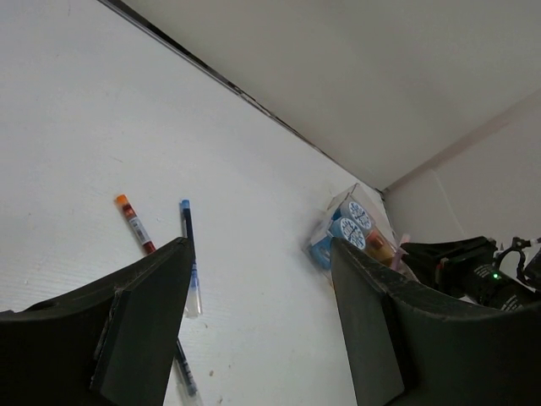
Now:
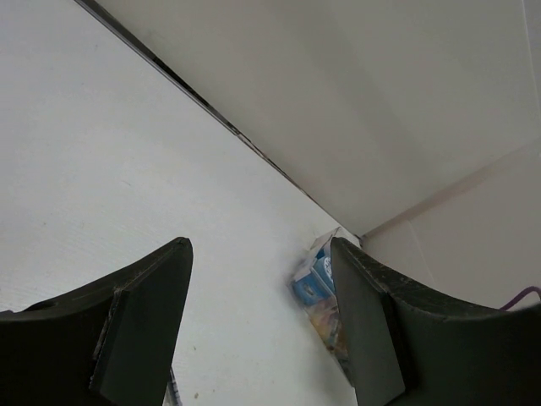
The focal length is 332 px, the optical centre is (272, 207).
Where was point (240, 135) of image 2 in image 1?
[243, 95]
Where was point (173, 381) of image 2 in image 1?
[185, 362]
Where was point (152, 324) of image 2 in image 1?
on the gripper
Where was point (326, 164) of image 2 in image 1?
[339, 117]
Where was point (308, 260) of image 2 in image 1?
[324, 222]
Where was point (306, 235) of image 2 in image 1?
[322, 195]
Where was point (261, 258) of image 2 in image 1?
[273, 225]
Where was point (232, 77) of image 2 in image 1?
[226, 30]
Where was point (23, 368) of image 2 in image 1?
on the gripper
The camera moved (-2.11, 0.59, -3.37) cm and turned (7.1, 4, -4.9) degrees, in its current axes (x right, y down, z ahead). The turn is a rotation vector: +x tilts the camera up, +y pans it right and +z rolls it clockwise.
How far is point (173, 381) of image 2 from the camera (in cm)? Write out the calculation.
Match in image 1: (185, 362)
Lens distortion: small
Without the rotation = (185, 362) rotated by (-7.1, -4, 4.9) degrees = (137, 410)
Parallax in x = 137 - 173 = -36 px
Pixels from centre = 137 - 272 = -135 px
Depth = (focal length * move right - pixels from centre * move ahead) / parallax = (332 * (-2.11) - (-135) * (-3.37)) / (-36) = (-700.52 - 454.95) / (-36) = -1155.47 / (-36) = 32.1 cm
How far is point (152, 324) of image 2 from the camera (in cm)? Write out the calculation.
Match in image 1: it moves with the camera, so can't triangulate
Depth by eye ≈ 10.0 cm
